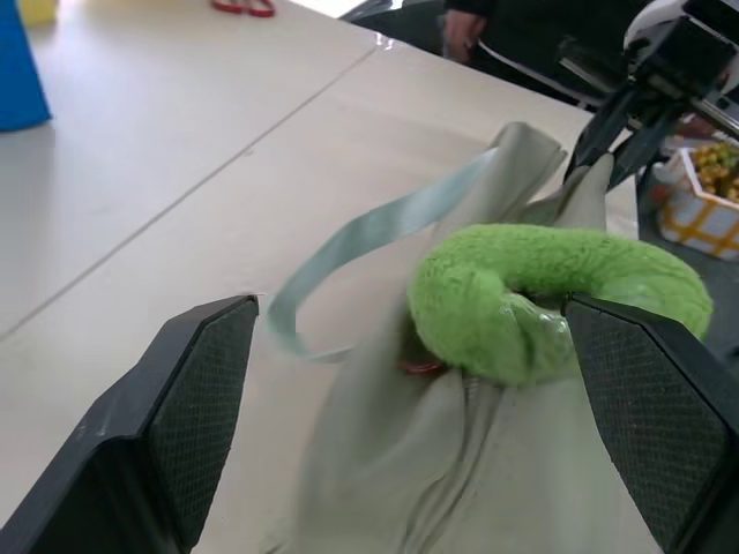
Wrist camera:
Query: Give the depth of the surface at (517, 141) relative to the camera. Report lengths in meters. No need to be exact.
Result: 0.22
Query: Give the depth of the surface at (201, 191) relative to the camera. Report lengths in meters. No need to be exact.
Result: 0.37
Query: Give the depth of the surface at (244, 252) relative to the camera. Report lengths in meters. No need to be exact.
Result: 0.33
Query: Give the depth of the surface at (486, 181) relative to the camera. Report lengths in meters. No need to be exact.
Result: 0.21
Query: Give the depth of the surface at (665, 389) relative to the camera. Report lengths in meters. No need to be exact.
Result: 0.07
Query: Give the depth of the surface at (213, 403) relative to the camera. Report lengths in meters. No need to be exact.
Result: 0.08
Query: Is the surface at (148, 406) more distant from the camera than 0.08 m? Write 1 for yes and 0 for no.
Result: 0
